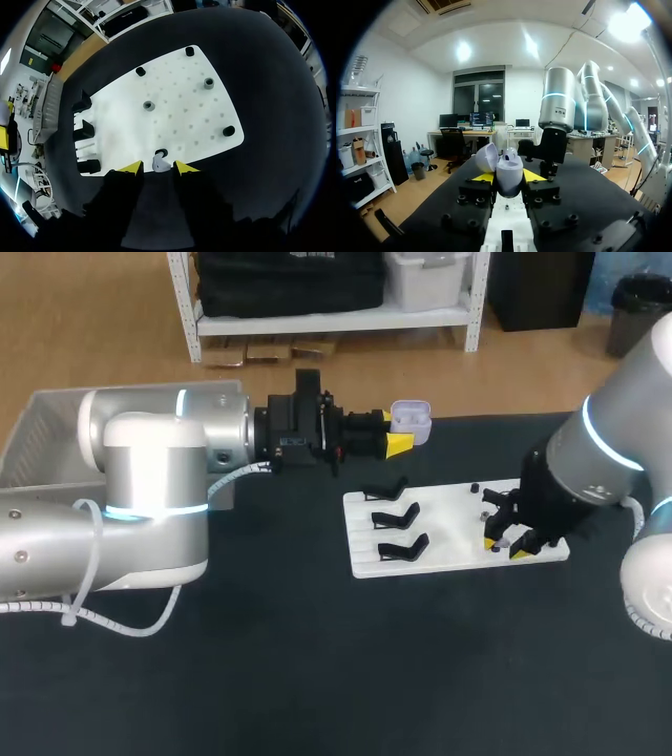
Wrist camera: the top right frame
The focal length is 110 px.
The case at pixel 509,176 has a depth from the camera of 93 mm.
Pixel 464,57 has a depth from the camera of 2091 mm.
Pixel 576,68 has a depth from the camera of 2332 mm.
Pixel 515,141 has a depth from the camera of 2507 mm.
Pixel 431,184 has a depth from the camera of 1254 mm.
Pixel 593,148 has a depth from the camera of 1447 mm.
